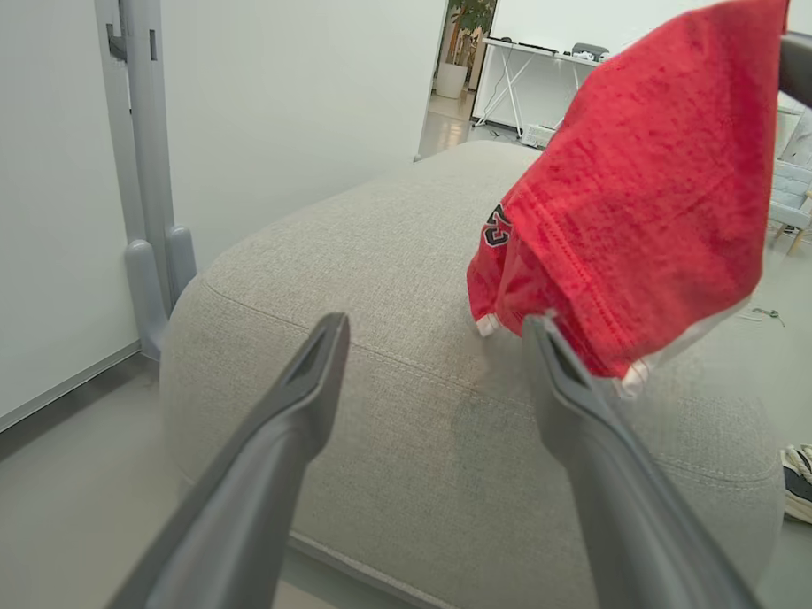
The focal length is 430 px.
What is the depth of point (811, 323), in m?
1.43
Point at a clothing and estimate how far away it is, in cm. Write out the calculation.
Location: (634, 196)
Endpoints: (564, 117), (761, 255)
Apparent size = √((761 − 564)² + (255 − 117)²) = 241 px
True size ≈ 11.4 cm
Depth = focal length × true size ÷ apparent size = 430 × 11.4 ÷ 241 = 20.3 cm
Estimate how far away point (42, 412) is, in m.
0.58
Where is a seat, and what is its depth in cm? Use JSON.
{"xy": [387, 265], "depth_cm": 39.3}
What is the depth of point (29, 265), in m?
0.46
